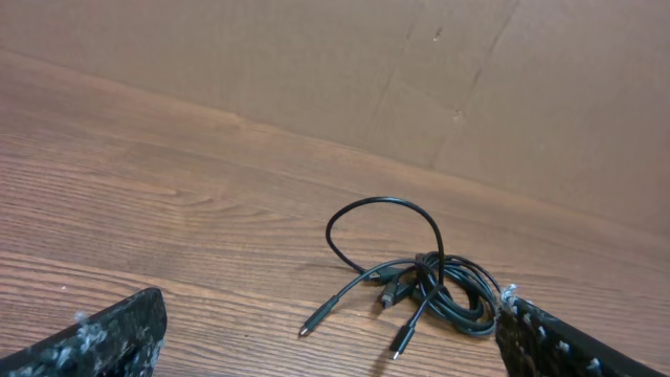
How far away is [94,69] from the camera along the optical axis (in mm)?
530

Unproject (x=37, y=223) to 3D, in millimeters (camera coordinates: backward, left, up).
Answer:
(-280, 248, -29)

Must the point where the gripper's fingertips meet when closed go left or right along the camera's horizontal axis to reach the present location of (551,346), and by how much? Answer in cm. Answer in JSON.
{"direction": "right", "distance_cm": 4.7}

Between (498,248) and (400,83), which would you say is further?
(400,83)

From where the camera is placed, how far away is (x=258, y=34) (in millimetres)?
523

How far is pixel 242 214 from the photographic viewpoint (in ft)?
1.221

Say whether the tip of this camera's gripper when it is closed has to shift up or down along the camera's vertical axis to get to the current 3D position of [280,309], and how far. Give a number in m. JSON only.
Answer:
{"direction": "down", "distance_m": 0.067}

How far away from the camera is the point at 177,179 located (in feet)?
1.266

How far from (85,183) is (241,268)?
182 mm

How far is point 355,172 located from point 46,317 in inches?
15.94

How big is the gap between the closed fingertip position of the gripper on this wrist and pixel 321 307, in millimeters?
211

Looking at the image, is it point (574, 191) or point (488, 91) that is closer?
point (488, 91)

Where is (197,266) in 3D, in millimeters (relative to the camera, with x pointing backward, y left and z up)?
(-296, 121, -67)

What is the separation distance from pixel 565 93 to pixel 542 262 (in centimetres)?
31.8

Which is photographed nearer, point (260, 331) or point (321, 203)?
point (260, 331)

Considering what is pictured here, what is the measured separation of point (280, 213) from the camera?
396mm

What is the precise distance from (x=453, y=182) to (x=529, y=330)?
23.24 inches

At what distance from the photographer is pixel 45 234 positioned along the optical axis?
274mm

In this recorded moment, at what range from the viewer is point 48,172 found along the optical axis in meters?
0.332

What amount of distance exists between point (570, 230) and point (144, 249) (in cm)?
68.7

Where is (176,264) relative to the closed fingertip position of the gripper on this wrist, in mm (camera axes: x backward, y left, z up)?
(-195, 136, -31)

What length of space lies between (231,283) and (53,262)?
133 millimetres

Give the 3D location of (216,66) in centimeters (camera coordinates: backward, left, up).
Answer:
(-54.2, 19.1, 19.6)

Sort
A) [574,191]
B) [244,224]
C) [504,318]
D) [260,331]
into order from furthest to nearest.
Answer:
[574,191], [244,224], [260,331], [504,318]

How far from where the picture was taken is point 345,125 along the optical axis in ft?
1.991

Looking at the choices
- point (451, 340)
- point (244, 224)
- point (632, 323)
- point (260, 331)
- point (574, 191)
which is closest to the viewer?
point (260, 331)

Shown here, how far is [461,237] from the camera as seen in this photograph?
48.1 cm
